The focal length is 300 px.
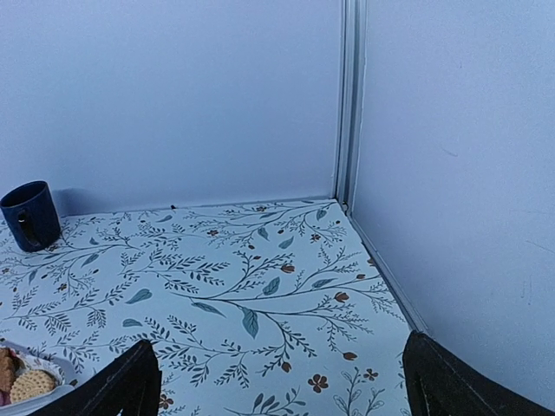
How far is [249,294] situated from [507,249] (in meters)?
0.250

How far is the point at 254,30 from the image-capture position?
38.8cm

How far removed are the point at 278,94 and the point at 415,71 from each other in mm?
221

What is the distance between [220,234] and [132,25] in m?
0.345

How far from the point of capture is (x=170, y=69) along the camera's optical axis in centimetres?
39.4

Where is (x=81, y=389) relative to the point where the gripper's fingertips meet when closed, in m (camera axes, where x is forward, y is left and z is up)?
(-0.037, 0.055, 0.003)

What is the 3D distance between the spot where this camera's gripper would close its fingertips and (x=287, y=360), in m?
0.162

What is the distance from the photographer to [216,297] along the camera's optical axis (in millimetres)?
299

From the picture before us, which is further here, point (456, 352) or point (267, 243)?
point (267, 243)

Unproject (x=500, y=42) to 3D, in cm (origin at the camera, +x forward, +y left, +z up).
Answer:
(15.7, -17.0, 12.6)

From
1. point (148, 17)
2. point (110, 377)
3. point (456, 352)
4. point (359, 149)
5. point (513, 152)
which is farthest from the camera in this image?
point (359, 149)

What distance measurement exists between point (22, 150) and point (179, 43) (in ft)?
1.150

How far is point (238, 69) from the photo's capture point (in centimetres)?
41.3

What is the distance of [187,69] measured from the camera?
0.399m

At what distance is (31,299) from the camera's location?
0.267 m

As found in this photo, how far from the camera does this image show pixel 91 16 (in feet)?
1.065

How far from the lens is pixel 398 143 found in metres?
0.345

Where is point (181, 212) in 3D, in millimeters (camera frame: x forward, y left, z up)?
(456, 155, -10)

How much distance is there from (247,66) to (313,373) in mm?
409

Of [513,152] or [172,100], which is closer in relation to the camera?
[513,152]

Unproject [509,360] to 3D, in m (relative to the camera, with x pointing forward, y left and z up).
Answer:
(0.155, -0.175, -0.117)

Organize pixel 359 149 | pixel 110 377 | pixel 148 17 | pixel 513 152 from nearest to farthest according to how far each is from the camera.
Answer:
pixel 110 377
pixel 513 152
pixel 148 17
pixel 359 149

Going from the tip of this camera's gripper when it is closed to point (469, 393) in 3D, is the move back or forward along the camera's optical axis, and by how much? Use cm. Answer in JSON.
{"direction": "back", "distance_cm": 3.8}

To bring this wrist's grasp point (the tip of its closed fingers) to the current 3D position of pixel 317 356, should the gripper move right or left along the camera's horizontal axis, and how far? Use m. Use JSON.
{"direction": "right", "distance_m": 0.033}

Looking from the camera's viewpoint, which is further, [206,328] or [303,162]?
[303,162]

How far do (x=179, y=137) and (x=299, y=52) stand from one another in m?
0.232

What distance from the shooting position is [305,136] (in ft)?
1.579
